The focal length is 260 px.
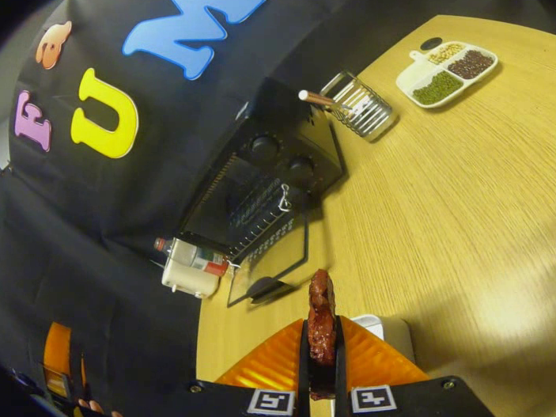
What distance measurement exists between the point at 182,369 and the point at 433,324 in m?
1.30

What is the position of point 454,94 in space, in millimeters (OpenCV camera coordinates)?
(214, -168, 231)

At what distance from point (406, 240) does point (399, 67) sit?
0.41 meters

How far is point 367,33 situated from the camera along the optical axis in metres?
0.44

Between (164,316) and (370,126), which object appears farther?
(164,316)

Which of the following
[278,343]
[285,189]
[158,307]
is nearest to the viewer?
[278,343]

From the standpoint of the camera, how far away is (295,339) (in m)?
0.10

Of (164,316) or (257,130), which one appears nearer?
(257,130)

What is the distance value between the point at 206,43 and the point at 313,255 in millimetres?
623

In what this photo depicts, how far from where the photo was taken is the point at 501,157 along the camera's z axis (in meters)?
0.16

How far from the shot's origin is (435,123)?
261mm

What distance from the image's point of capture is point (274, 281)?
0.35 meters

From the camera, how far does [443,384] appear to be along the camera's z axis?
0.05m

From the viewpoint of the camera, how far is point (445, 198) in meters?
0.21

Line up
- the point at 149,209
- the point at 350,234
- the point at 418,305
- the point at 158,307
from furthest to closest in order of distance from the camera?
the point at 158,307
the point at 149,209
the point at 350,234
the point at 418,305

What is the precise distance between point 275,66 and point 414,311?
2.098 feet

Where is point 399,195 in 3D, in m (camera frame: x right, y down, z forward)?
(0.141, -0.018, 0.273)

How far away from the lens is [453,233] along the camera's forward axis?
7.40 inches

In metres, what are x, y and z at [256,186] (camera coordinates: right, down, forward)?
(-0.051, -0.059, 0.591)

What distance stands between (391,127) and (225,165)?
25.9 cm

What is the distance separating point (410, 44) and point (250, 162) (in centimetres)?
46.5

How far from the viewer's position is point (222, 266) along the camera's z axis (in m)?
0.61

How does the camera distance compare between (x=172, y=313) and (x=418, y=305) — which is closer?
(x=418, y=305)
